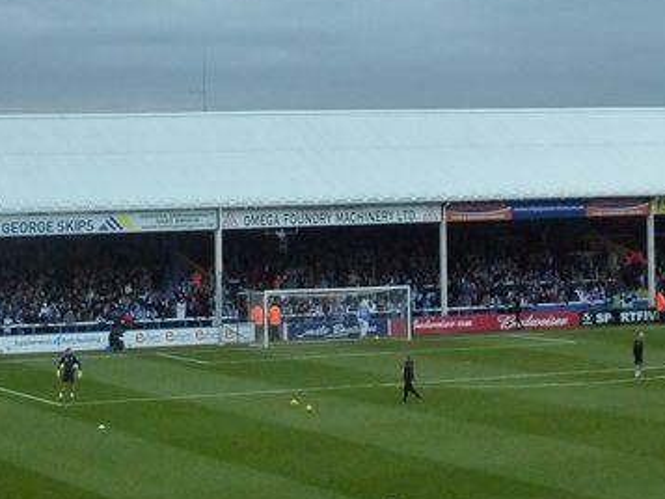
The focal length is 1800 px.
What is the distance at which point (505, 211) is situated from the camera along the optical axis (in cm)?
5869

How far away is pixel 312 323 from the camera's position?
54.6m

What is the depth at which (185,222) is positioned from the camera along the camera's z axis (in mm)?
54493

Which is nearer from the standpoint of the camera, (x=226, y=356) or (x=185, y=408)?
(x=185, y=408)

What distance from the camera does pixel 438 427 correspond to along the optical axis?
117 ft

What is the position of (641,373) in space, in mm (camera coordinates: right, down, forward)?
(7438, 2970, 44746)

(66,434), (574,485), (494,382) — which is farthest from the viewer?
(494,382)

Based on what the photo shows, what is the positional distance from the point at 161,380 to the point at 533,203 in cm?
1899

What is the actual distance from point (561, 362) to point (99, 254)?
19.3 m

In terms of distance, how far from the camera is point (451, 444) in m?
33.5

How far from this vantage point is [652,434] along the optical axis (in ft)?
113

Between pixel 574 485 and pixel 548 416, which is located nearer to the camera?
pixel 574 485

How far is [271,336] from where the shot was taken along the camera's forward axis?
178 feet

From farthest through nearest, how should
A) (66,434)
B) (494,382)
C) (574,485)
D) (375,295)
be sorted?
(375,295) → (494,382) → (66,434) → (574,485)

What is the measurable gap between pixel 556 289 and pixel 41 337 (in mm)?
17735

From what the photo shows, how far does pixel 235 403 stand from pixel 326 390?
2886mm

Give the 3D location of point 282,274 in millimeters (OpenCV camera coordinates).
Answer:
(-1679, 838, 60399)

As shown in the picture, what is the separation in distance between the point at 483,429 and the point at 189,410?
22.2 ft

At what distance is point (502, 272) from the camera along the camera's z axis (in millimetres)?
61903

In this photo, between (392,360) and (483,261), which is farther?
(483,261)

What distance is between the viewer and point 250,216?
55471 mm

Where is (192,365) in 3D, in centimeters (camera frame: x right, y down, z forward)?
(-368, 307, 4769)

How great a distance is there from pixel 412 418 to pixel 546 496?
9.04 m
